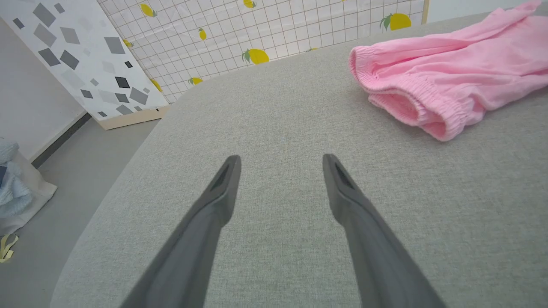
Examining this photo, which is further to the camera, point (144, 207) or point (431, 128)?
point (144, 207)

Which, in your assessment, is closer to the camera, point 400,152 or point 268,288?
point 268,288

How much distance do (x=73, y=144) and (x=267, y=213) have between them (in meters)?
1.884

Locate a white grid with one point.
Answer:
[278, 29]

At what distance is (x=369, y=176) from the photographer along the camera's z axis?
0.619 feet

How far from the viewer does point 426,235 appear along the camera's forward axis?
148mm

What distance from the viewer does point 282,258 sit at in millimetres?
168

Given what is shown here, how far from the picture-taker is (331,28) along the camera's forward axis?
0.844 metres

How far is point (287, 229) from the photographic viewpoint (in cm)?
18.1

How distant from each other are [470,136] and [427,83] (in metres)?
0.064

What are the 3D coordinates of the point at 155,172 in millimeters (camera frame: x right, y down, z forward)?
(-165, 37, 291)

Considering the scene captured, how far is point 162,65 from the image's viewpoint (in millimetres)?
1008

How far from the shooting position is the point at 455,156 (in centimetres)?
17.6

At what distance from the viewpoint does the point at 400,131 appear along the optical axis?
8.20 inches

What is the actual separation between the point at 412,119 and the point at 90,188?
132.9cm

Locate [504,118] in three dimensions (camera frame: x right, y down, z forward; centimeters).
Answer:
(21.5, -2.5, 18.4)

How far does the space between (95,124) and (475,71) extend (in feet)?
6.738

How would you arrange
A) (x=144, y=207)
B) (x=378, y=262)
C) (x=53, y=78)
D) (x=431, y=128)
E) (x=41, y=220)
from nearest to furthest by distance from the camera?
(x=378, y=262)
(x=431, y=128)
(x=144, y=207)
(x=41, y=220)
(x=53, y=78)
